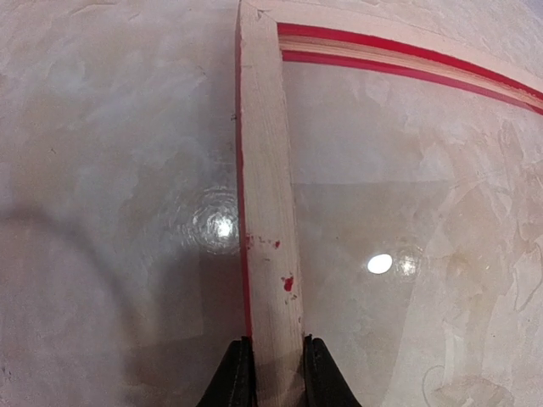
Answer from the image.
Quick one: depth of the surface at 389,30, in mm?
124 mm
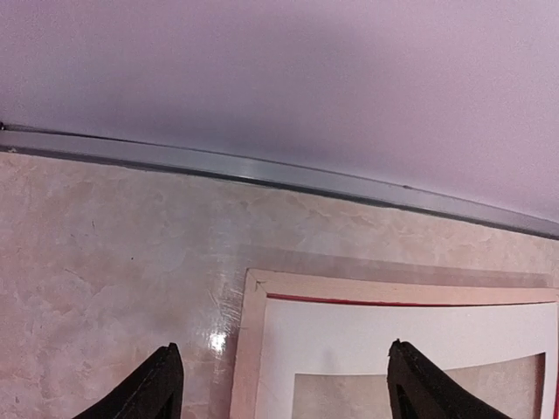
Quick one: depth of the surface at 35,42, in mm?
155 mm
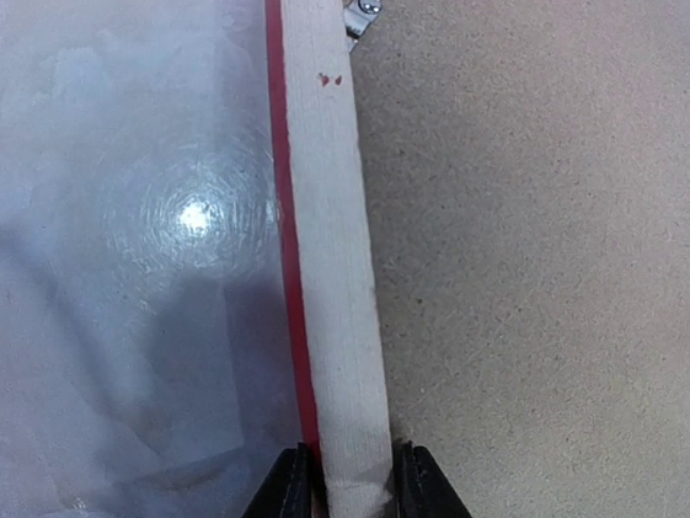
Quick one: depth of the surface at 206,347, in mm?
97 mm
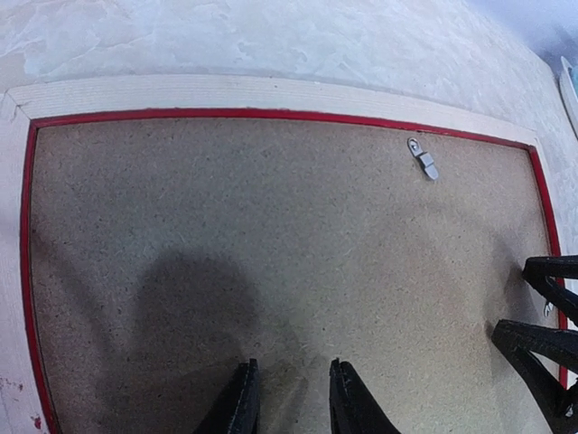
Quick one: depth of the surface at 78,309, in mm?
83 mm
